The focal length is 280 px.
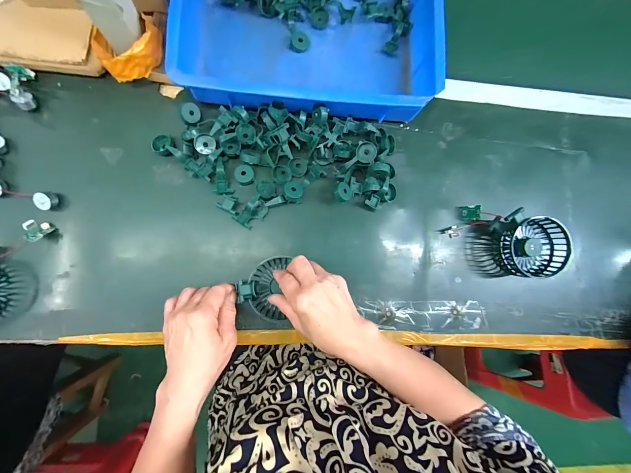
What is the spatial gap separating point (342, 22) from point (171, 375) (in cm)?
56.2

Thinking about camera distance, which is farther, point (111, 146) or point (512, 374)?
point (512, 374)

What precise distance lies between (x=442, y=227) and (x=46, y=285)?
58.1cm

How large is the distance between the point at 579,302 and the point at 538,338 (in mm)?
102

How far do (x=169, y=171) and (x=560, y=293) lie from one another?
2.102 ft

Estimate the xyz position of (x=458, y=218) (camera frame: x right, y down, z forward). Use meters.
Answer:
(0.230, -0.030, 0.462)

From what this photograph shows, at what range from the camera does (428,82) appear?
40.9 cm

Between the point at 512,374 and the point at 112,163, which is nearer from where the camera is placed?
the point at 112,163

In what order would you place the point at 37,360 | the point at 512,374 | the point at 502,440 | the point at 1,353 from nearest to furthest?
1. the point at 502,440
2. the point at 1,353
3. the point at 37,360
4. the point at 512,374

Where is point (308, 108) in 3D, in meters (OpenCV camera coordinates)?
(-0.011, -0.186, 0.409)

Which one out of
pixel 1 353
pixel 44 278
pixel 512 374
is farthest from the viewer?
pixel 512 374

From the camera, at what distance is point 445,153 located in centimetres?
46.3

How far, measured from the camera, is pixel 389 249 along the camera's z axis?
1.455 feet

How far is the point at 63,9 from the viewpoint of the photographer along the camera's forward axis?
39.3 centimetres

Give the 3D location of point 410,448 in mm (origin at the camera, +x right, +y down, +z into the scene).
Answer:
(89, 200, 271)

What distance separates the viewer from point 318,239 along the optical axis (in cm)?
43.5

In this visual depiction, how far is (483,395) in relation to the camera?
1.440m

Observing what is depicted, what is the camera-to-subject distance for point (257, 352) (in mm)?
485

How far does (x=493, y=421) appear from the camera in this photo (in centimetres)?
33.3

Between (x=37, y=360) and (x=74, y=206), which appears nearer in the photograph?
(x=74, y=206)

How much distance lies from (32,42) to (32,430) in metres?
0.752

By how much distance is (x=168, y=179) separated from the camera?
15.91 inches

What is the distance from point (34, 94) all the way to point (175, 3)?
9.33 inches
